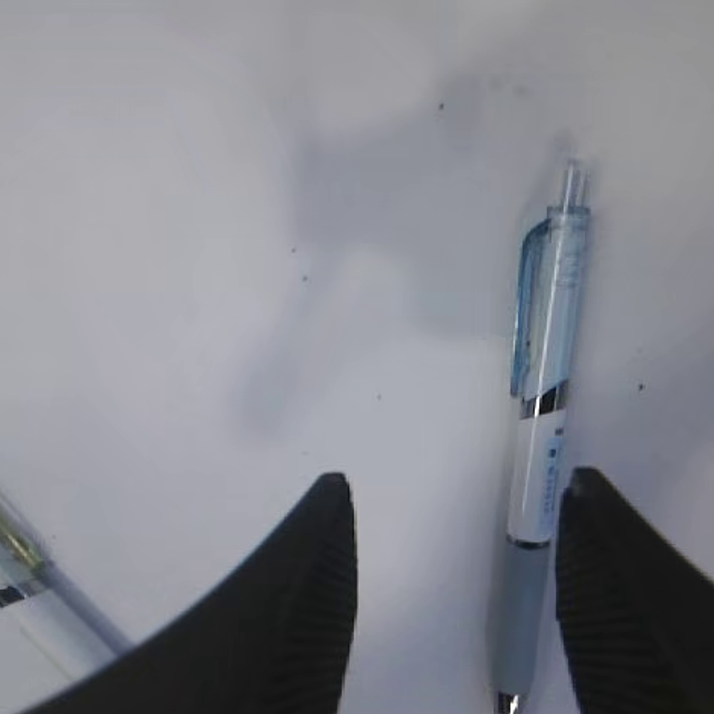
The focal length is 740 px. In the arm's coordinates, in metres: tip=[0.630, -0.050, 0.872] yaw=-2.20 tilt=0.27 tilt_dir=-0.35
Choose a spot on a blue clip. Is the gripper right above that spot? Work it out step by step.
Blue clip: pixel (529, 262)
Spot straight below the gripper: (469, 384)
Error right in the picture ≈ 0.015 m
Error up in the picture ≈ 0.032 m
Picture right, in the arm's axes = (cos(yaw), sin(yaw)) = (cos(-2.20), sin(-2.20)) = (-0.589, -0.808)
Picture up, in the arm's axes = (-sin(yaw), cos(yaw)) = (0.808, -0.589)
Move = error right * picture right + error up * picture up = 0.015 * (-0.589, -0.808) + 0.032 * (0.808, -0.589) = (0.017, -0.031) m
Target = tip + move = (0.630, -0.050) + (0.017, -0.031) = (0.647, -0.081) m
Distance to move = sqrt(0.017^2 + (-0.031)^2) = 0.035 m
Lined up (within 0.02 m)? 0.035 >= 0.02, so no
